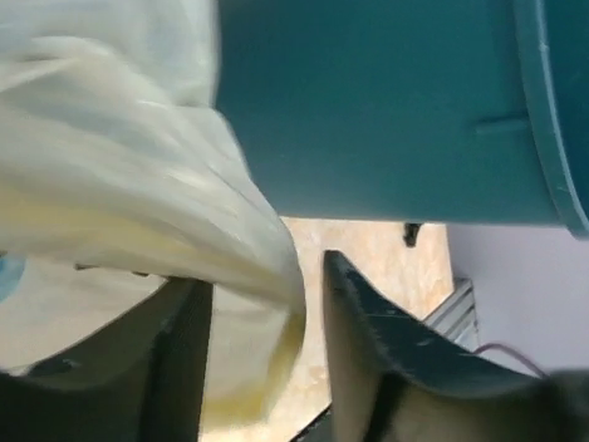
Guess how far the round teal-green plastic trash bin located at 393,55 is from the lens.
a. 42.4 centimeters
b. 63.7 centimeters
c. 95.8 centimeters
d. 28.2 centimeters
d. 28.2 centimeters
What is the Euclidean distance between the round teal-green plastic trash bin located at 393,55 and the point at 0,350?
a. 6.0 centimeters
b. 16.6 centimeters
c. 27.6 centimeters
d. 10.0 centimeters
c. 27.6 centimeters
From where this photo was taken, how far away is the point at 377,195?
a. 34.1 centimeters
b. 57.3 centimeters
a. 34.1 centimeters
